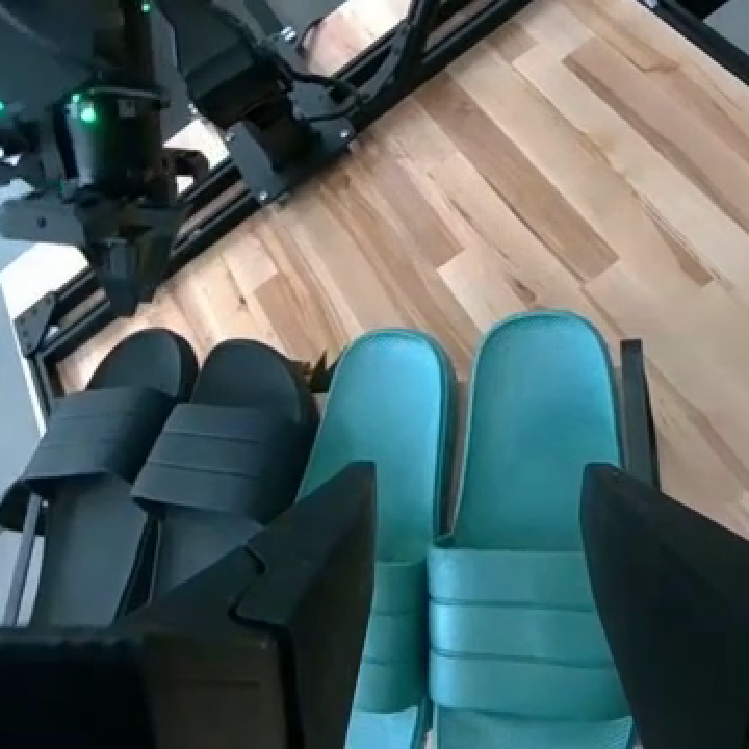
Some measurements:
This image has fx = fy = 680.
Q: Which way, left or right, should you tell someone standing in front of the camera and facing it to turn so the black slide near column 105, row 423 is straight ahead?
A: right
Q: For 'the gripper does not have the black slide on its ___ side' to be inaccurate in the camera view, which word goes in the blank, right or left?
A: left
